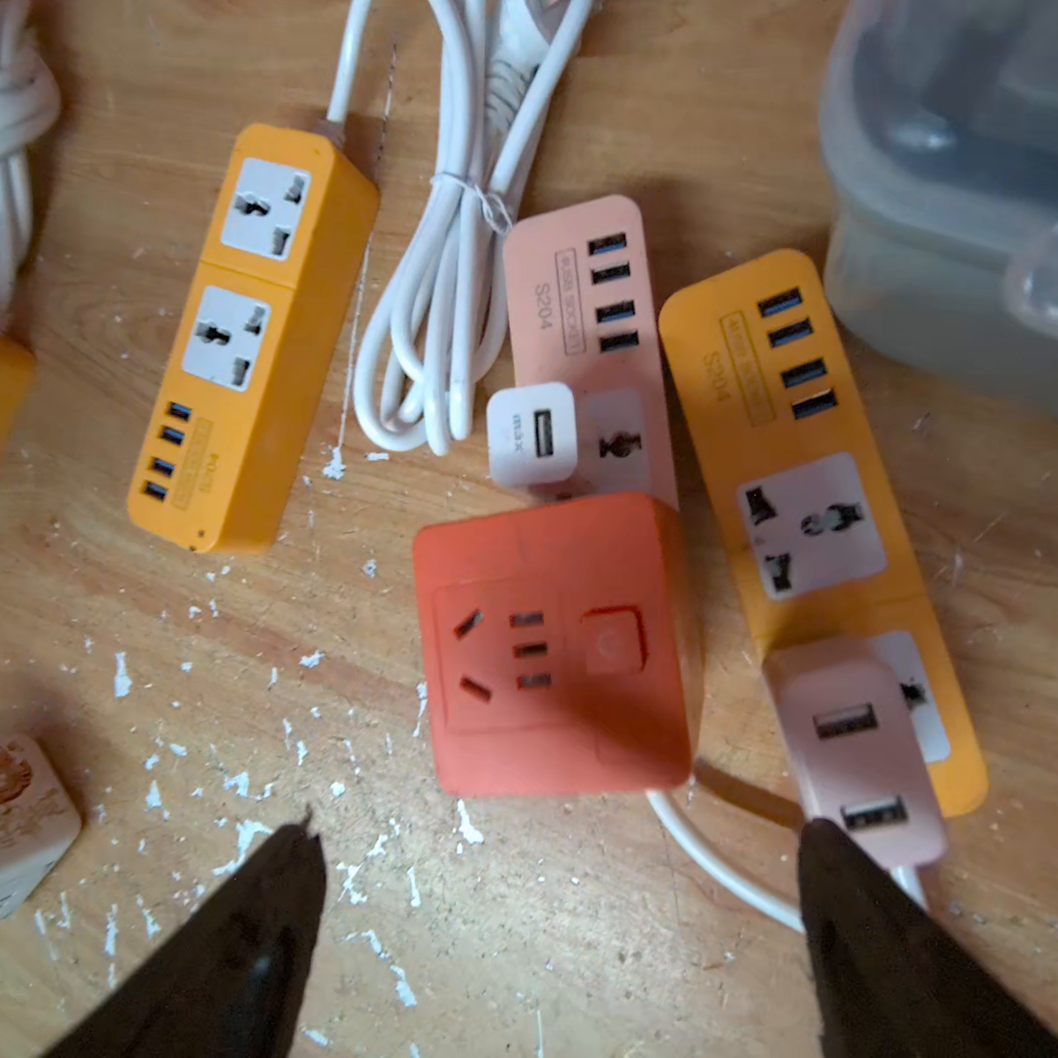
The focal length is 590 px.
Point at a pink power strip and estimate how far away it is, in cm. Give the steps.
Location: (575, 255)
Endpoints: (515, 367), (659, 350)
Span in the image = √((659 − 515)² + (367 − 350)²) = 145 px
Physical span ≈ 4.8 cm
Depth = focal length × physical span ÷ span in the image = 590 × 4.8 ÷ 145 = 19.5 cm
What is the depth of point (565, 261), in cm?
19.9
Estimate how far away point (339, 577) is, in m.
0.248
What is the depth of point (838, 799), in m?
0.127
